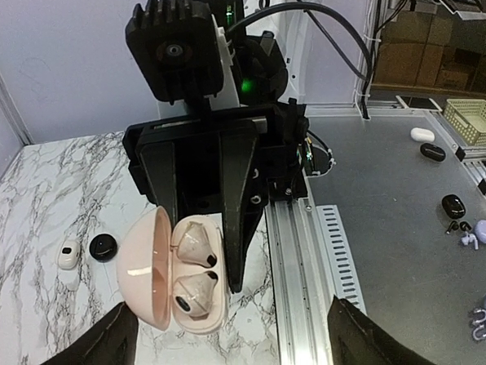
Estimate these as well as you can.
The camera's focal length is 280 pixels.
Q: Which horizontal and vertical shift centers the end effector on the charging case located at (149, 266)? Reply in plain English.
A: Adjust 2.8 centimeters to the left and 2.4 centimeters up.
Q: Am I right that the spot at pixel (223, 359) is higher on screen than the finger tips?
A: No.
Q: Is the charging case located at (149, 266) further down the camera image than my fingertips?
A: No.
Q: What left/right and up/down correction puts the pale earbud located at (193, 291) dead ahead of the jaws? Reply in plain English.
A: Needs 1.4 centimeters to the left and 1.4 centimeters up to point at the pale earbud located at (193, 291).
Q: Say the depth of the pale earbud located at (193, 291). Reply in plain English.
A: Depth: 8.9 centimeters.
